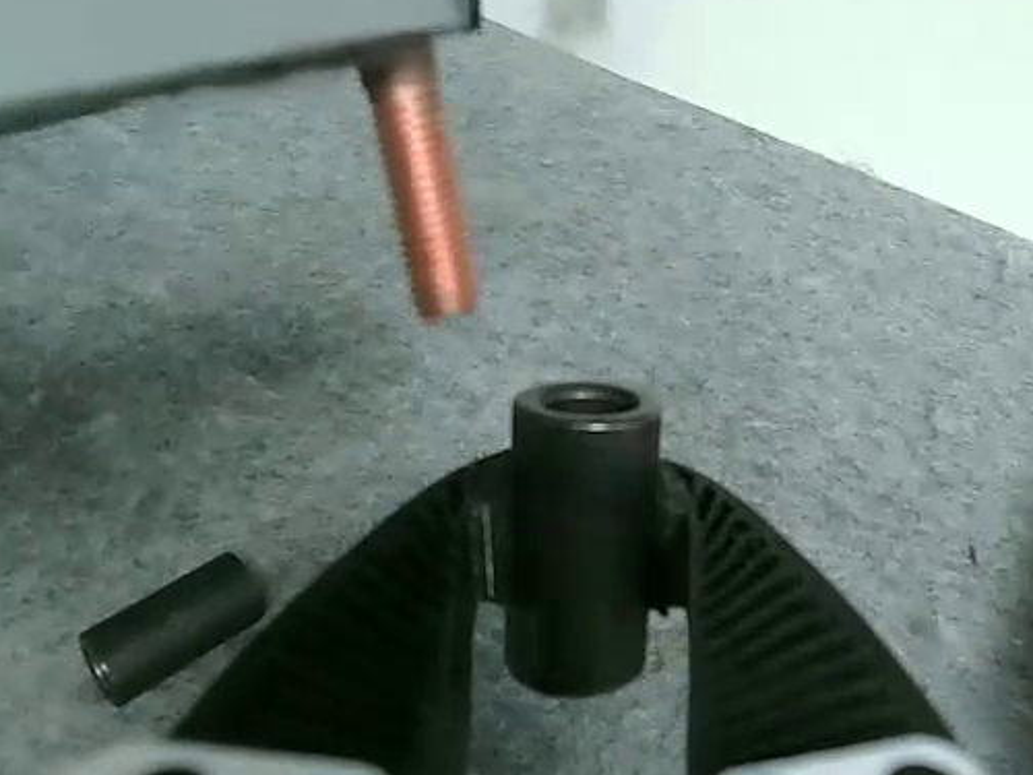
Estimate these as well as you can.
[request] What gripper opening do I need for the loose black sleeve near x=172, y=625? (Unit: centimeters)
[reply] 1.7 cm.
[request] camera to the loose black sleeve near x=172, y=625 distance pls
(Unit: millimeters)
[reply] 202 mm.
